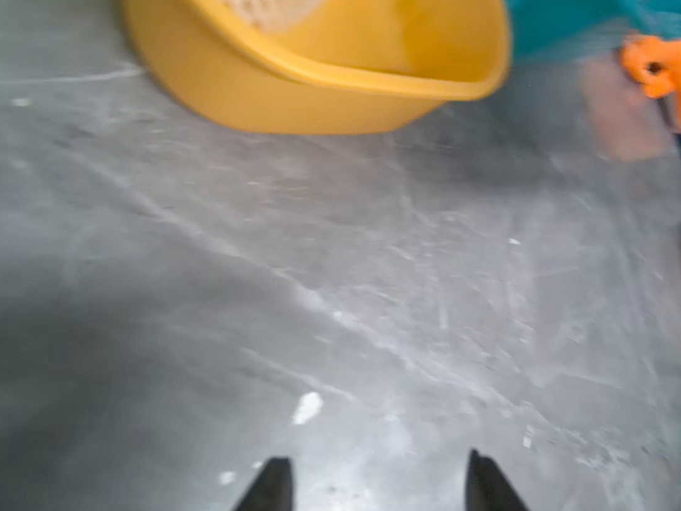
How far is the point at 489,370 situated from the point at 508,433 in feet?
0.113

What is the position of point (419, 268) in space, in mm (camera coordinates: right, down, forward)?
(42, 7, 217)

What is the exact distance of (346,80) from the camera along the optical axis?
0.422 ft

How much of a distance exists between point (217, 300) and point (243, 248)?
0.021 meters

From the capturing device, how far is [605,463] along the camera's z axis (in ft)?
0.904

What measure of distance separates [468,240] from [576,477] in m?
0.159

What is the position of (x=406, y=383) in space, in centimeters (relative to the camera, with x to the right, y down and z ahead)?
(3.2, 5.7, 19.8)

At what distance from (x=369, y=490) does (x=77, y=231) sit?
142mm

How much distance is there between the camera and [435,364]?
210mm

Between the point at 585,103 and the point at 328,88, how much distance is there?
0.361 meters

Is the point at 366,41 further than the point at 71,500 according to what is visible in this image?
Yes

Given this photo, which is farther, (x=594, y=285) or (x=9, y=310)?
(x=594, y=285)

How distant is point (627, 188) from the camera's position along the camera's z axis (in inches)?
15.68

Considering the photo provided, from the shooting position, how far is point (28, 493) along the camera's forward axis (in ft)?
0.409

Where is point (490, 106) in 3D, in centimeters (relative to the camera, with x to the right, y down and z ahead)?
(10.9, -10.1, 28.7)

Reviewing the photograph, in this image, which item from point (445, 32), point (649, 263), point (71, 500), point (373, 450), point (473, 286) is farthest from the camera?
point (649, 263)

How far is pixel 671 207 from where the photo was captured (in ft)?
1.524

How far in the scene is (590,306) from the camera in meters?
0.308

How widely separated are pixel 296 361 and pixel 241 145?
0.086 meters

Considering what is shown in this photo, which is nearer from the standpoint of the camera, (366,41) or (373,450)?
(373,450)

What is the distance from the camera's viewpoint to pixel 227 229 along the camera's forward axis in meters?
0.168

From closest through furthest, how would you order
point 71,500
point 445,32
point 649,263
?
1. point 71,500
2. point 445,32
3. point 649,263

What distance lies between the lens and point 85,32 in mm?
156
